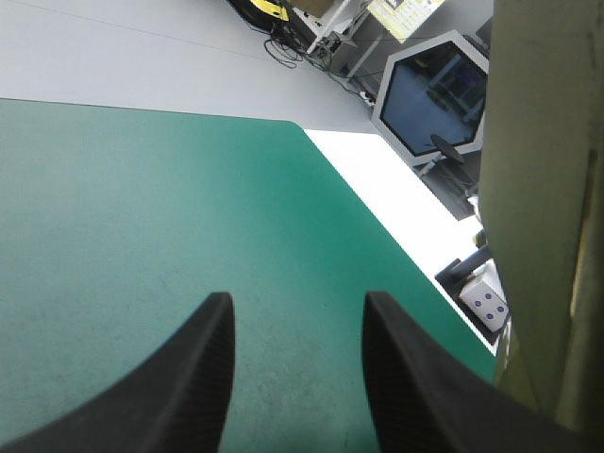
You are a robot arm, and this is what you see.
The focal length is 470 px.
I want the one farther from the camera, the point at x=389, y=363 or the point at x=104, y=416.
the point at x=389, y=363
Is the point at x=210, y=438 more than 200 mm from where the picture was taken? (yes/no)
no
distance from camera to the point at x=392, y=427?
approx. 92 mm
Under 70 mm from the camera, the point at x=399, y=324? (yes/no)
no
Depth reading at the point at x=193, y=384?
approx. 78 mm
